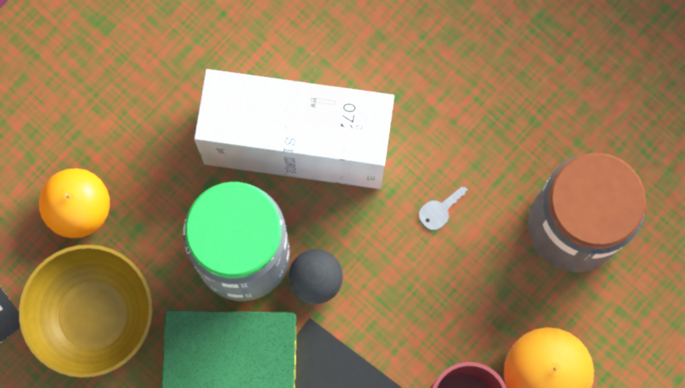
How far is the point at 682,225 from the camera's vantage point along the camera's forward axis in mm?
1334

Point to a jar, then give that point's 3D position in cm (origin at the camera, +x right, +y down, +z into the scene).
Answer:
(237, 241), at (-8.5, 3.8, 119.1)

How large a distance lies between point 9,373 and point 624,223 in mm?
552

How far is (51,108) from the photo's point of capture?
4.440 ft

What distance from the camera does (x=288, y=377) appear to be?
50.33 inches

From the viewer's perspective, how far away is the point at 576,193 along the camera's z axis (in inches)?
47.72

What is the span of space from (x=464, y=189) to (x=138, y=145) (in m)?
0.300

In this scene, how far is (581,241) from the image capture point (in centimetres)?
120.5

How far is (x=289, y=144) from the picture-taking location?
124.6 centimetres

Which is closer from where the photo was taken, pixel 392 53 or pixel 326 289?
pixel 326 289

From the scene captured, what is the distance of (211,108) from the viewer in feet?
4.108

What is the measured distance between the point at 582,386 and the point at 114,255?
1.374 ft

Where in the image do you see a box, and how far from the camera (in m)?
(293, 128), 1.249 m

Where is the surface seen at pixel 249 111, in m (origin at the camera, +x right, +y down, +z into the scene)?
(-0.079, -0.070, 1.252)

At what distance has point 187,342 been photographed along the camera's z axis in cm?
128.4

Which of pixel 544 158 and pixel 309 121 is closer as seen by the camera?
pixel 309 121

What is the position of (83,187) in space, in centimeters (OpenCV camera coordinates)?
(-22.6, -0.5, 128.4)

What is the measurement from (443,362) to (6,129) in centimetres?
45.1
